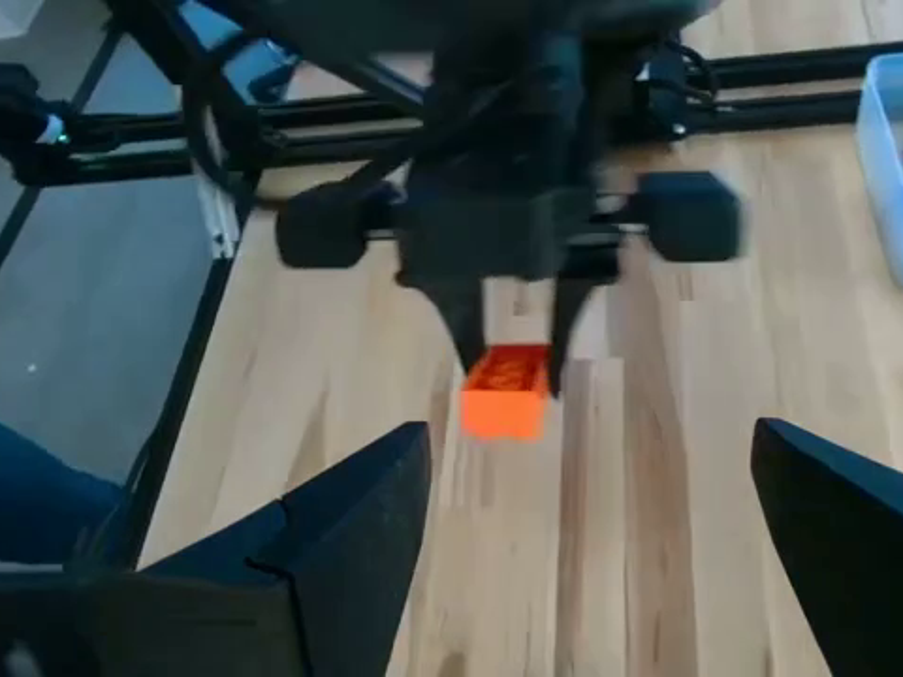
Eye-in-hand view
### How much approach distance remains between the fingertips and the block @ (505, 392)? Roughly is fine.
15 centimeters

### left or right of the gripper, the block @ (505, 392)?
left

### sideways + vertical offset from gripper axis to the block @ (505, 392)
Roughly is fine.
3 centimeters left, then 6 centimeters down

